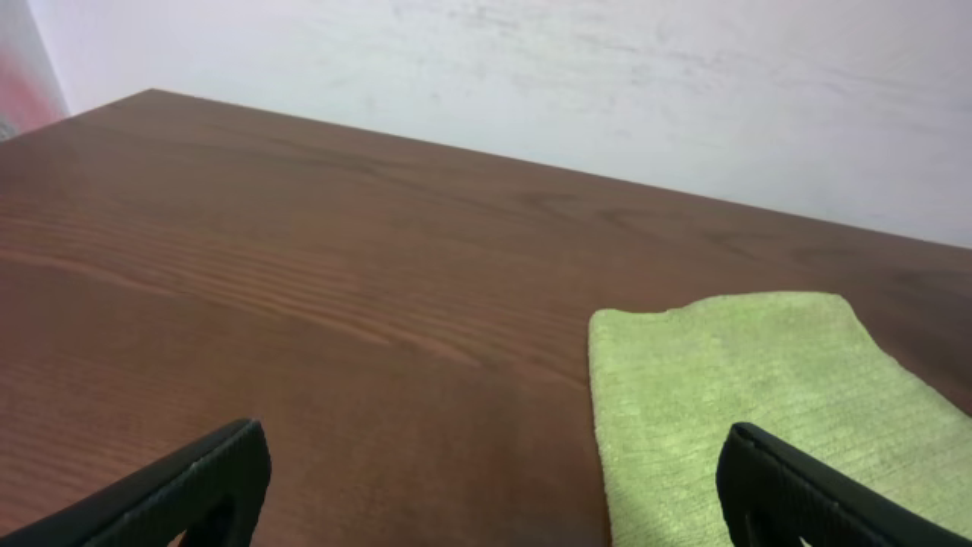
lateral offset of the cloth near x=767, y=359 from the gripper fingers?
Should be 0.211 m to the right.
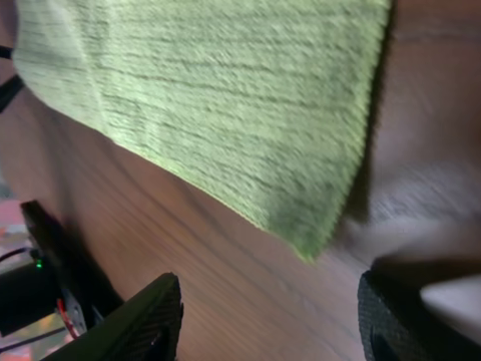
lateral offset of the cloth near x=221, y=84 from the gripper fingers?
Should be 0.016 m to the left.
